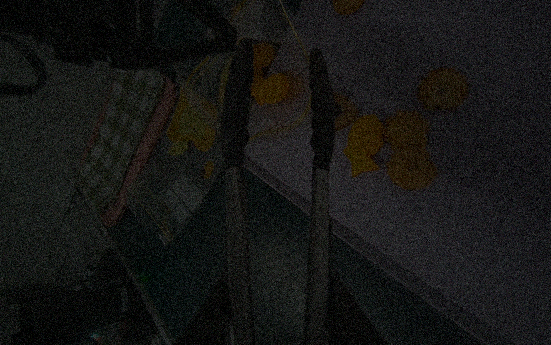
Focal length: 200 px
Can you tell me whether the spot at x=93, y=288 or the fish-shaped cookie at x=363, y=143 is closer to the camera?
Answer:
fish-shaped cookie at x=363, y=143
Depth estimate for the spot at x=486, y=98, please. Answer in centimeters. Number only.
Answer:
18.8
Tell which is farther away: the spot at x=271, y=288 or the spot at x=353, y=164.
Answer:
spot at x=271, y=288
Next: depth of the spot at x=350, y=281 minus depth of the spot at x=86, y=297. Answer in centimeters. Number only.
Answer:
-10.3
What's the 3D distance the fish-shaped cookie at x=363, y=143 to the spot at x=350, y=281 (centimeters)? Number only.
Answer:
13.8
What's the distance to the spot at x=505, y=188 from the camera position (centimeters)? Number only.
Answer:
17.5
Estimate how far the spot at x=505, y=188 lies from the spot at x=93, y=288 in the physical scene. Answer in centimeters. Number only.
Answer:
55.9
